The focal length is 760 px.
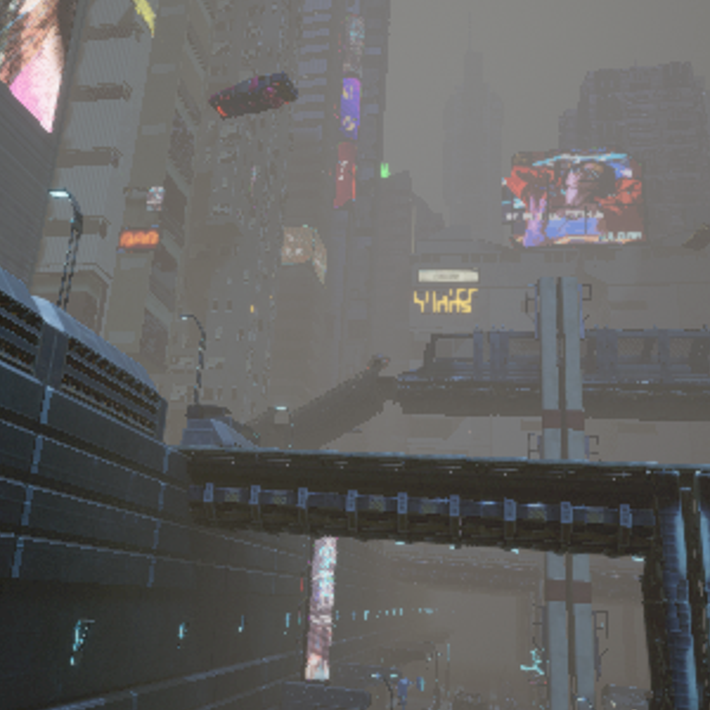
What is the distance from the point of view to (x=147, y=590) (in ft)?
62.6

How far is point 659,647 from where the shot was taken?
19.5m

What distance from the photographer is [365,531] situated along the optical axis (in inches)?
815

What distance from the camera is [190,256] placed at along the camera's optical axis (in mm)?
76296

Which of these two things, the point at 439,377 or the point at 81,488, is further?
the point at 439,377

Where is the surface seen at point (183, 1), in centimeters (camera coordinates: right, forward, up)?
(-1515, 6409, 3089)

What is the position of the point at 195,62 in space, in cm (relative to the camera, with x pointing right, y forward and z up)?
(-1457, 6634, 2633)

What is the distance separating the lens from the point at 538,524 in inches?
774

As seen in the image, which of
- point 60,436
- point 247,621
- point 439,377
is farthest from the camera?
point 439,377

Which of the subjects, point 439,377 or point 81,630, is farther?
point 439,377

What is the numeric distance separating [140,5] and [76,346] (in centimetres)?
5481

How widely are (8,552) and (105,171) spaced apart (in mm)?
48635

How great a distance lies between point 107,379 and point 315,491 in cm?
675

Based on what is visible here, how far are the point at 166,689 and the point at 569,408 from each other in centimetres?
2952

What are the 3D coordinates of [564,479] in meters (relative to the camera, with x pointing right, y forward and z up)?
(5.07, 19.45, -3.05)

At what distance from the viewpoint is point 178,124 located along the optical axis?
62678mm

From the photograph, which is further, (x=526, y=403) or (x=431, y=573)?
(x=431, y=573)

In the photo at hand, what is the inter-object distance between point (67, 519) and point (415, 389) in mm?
33011

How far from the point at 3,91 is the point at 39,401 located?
71.2 feet

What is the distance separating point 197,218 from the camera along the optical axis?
7749cm

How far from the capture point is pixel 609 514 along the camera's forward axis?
1929cm

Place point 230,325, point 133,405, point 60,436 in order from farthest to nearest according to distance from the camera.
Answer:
point 230,325
point 133,405
point 60,436

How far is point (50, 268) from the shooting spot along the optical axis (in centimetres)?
5439
